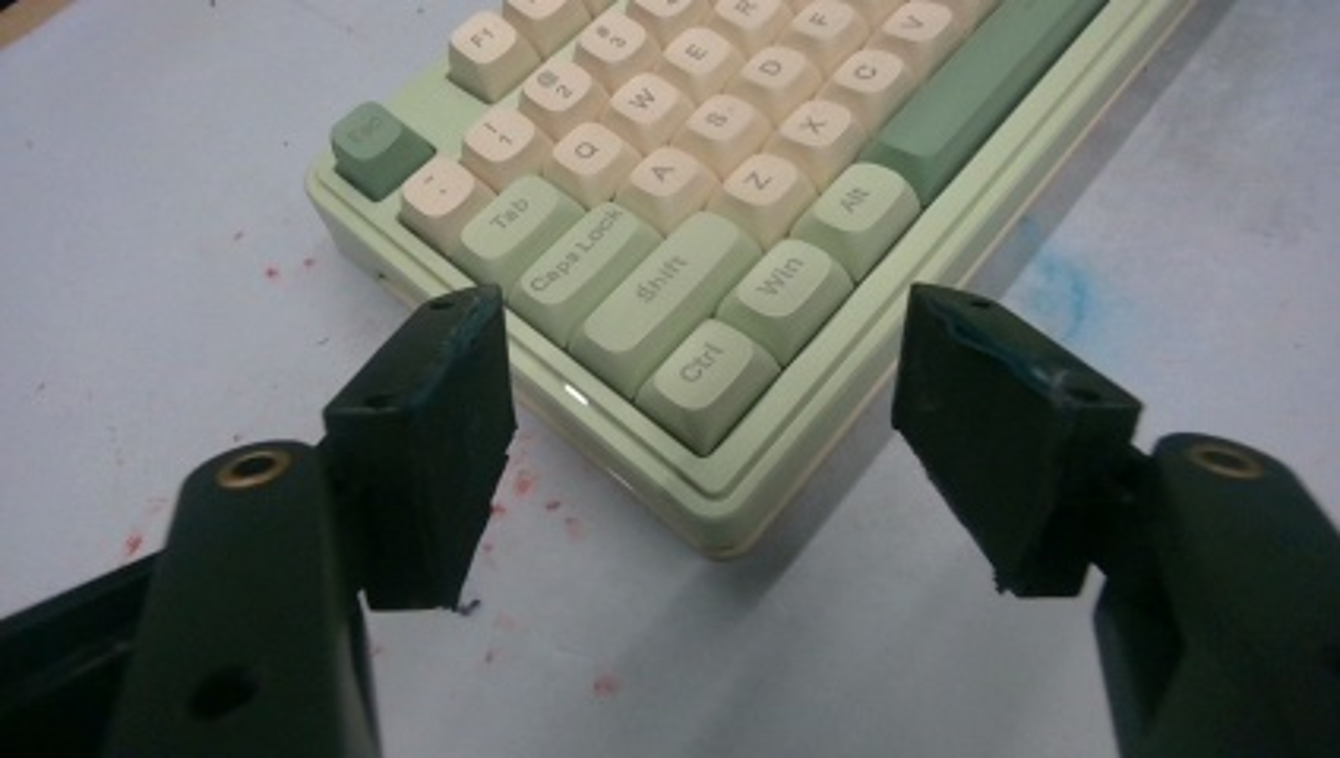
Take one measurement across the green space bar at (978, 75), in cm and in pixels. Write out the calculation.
Real size ≈ 1.7 cm
Endpoints: (955, 54), (1012, 105)
Apparent size = √((1012 - 955)² + (105 - 54)²) = 76 px
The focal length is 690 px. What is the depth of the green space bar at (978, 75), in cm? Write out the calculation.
Distance = focal length × real size / apparent size = 690 × 1.7 / 76 = 15.4 cm
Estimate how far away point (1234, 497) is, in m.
0.067
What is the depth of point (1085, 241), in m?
0.154
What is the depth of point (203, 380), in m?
0.185
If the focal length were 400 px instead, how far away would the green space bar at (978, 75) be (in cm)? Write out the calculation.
Distance = focal length × real size / apparent size = 400 × 1.7 / 76 = 8.9 cm
